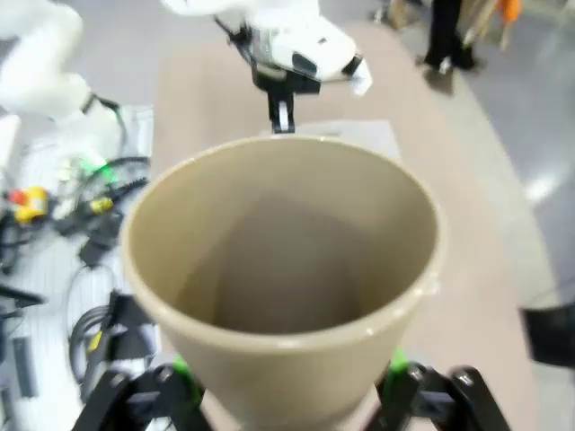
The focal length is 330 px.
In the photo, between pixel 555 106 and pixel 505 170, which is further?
pixel 555 106

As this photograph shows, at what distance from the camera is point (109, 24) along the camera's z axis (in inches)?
77.25

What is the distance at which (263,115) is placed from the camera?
58.8 cm

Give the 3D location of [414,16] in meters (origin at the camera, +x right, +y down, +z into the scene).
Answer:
(0.988, -1.664, 2.068)

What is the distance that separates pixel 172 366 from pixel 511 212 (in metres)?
1.811

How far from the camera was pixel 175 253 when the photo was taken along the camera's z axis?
0.101 metres

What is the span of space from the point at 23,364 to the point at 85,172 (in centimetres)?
49.0

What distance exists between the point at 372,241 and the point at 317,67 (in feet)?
0.820

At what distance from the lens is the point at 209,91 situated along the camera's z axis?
2.012ft

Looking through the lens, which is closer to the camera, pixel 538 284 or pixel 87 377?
pixel 87 377

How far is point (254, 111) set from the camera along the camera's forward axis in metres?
0.591

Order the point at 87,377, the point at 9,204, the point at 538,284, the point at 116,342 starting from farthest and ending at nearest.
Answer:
the point at 538,284 > the point at 9,204 > the point at 116,342 > the point at 87,377

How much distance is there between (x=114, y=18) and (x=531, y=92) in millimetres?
3287

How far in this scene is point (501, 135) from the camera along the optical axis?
1.615 m

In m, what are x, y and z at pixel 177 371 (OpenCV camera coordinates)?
(-0.037, 0.048, 0.097)

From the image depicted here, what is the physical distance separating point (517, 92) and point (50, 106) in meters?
2.535

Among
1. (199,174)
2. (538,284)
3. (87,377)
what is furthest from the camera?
(538,284)

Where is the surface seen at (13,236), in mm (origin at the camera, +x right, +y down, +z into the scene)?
(-686, 23, 601)

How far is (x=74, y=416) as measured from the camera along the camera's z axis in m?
0.514

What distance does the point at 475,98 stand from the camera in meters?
1.713

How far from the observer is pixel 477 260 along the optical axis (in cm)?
48.8

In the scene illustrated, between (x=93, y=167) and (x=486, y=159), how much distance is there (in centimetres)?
180.0
